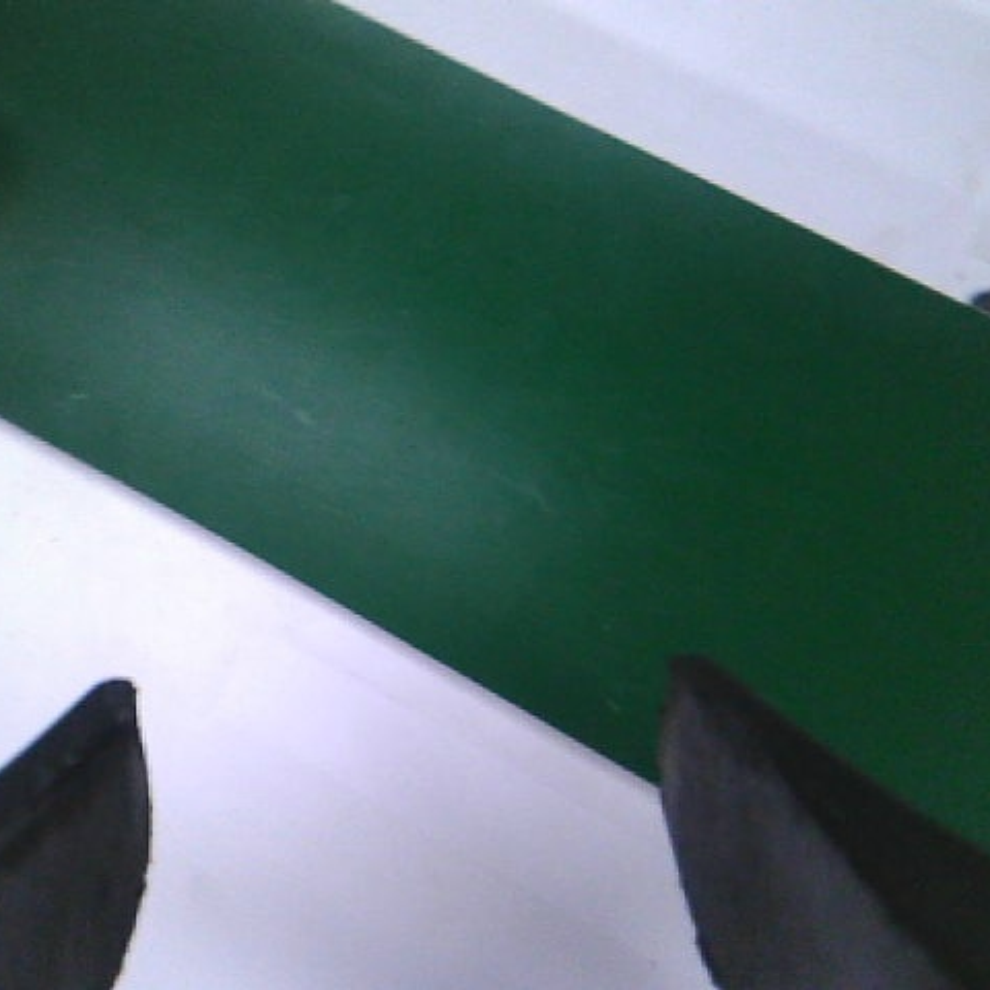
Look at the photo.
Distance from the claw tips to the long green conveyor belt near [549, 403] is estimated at 16 cm.
